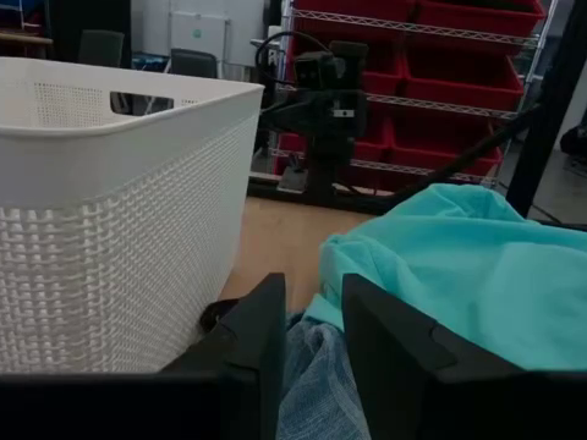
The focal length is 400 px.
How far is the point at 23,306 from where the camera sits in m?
0.124

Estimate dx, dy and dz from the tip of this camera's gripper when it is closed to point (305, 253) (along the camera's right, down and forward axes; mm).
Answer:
(9, 28, 454)

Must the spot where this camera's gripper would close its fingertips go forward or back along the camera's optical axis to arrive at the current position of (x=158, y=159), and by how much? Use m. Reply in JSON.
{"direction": "forward", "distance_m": 0.052}

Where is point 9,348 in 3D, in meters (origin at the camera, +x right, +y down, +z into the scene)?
(-0.097, 0.044, 0.131)

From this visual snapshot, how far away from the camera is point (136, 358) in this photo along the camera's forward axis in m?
0.191

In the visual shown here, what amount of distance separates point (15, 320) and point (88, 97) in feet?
1.306

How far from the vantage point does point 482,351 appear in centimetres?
6.5

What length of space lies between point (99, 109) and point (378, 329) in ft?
1.550

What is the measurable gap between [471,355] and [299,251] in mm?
506

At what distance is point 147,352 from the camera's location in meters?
0.206

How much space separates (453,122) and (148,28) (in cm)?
335.6

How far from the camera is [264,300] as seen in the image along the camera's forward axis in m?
0.086

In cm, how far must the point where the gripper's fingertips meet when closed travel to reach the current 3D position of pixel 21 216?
8.8

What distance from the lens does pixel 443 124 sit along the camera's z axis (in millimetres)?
2036

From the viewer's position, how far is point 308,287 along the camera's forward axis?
47.8 cm

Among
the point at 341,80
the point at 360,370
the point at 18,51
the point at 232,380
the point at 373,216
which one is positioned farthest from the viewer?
the point at 18,51

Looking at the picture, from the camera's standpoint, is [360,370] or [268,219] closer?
[360,370]

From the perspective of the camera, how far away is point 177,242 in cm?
22.2

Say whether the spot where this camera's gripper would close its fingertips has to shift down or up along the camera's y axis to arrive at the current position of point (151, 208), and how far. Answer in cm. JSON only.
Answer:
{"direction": "up", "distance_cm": 2.5}

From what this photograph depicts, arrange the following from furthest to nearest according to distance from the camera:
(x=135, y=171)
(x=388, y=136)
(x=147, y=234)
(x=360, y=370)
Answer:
(x=388, y=136) → (x=147, y=234) → (x=135, y=171) → (x=360, y=370)

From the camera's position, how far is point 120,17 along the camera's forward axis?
3.614 metres

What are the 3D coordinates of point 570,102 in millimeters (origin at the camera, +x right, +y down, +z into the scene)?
(448, -191, 651)

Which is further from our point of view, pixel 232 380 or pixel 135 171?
pixel 135 171

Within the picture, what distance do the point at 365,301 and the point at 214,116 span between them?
0.179 m

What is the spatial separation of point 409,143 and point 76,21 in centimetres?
312.3

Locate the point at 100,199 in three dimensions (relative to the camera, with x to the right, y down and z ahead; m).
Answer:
(-0.061, -0.006, 0.123)

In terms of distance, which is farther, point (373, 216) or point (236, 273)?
point (373, 216)
